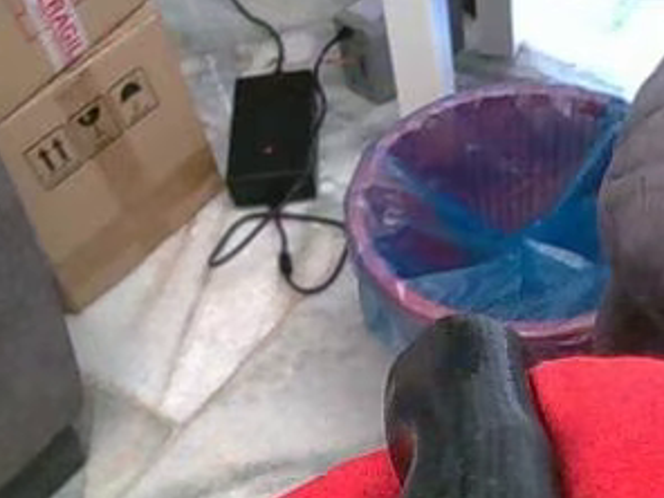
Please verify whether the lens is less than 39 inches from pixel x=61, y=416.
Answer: Yes
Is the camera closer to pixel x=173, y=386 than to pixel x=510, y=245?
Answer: No
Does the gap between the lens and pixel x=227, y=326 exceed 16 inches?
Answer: Yes
